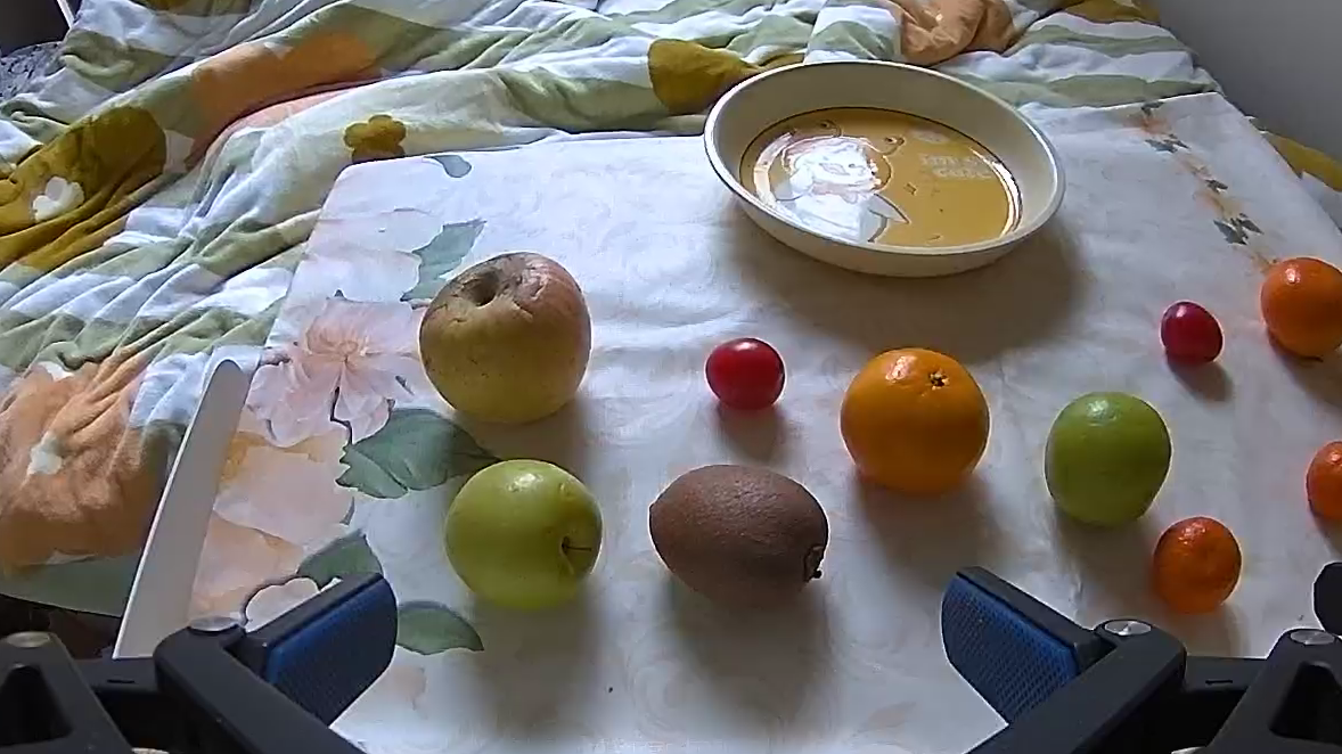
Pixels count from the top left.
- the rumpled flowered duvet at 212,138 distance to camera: 868 millimetres
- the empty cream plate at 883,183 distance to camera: 455 millimetres
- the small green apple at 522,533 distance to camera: 271 millimetres
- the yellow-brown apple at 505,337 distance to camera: 315 millimetres
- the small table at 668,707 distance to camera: 270 millimetres
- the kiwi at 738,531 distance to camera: 273 millimetres
